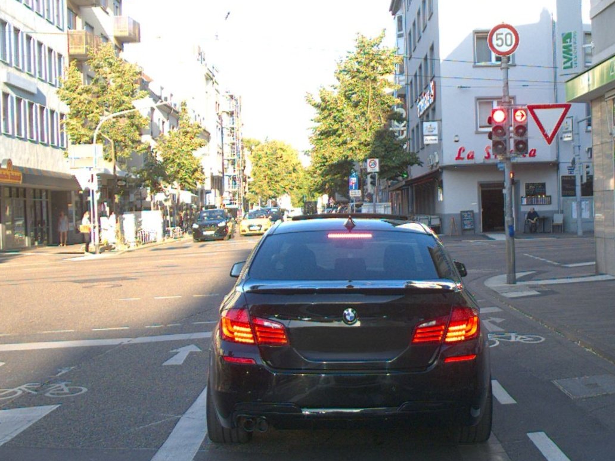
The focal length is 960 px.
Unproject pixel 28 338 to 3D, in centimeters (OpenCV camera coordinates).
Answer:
(-343, 126, 1216)

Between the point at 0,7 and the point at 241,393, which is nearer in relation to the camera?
the point at 241,393

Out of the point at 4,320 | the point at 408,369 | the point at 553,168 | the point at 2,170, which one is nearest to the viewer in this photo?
the point at 408,369

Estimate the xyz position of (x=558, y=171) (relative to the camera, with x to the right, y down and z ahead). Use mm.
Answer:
(12246, -2732, 46325)

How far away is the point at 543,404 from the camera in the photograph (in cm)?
742

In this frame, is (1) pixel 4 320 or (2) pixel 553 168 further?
(2) pixel 553 168

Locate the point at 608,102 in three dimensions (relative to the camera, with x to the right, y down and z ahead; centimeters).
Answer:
(557, -227, 1743)

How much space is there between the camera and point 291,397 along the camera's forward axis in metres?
5.51

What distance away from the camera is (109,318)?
14.2 m

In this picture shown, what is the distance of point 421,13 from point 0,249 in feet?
87.5

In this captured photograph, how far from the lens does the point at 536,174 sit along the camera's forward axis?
46312mm

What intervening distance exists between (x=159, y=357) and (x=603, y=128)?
10.5 metres

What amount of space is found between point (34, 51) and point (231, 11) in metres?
27.3

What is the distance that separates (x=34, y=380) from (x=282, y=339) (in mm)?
4426

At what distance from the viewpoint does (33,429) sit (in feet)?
23.1

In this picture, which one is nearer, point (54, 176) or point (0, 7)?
point (0, 7)

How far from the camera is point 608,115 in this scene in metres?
17.4

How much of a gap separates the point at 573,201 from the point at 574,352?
38079 mm

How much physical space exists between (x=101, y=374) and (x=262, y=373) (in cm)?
427

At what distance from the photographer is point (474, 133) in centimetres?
4644

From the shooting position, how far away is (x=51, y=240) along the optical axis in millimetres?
50036

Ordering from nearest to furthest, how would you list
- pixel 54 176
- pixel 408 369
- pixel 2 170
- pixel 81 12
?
pixel 408 369 → pixel 2 170 → pixel 54 176 → pixel 81 12

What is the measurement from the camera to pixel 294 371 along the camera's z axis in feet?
18.7
